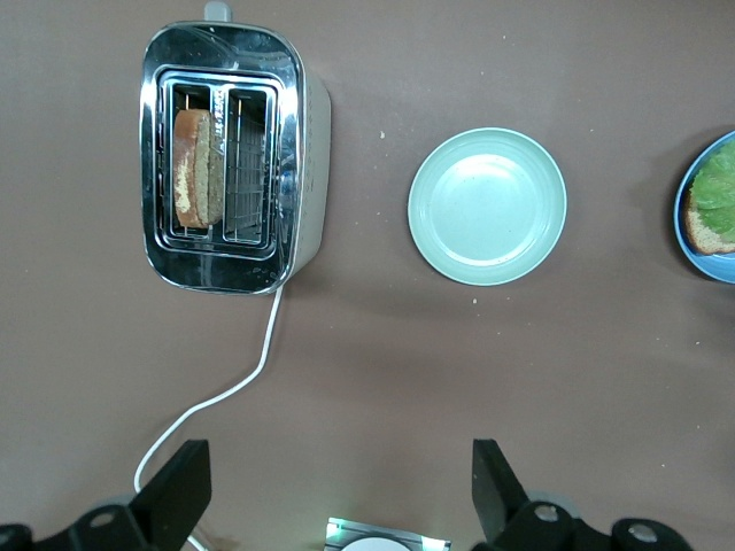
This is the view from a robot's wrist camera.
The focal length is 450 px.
Query: Poking the toaster so it moves toward the image's vertical centre line: right or left side?
[A] left [B] right
Result: A
Query: Panning which way, left or right, would be sensible if you want the blue plate near (718, 266) centred in the shot?
[A] right [B] left
Result: A
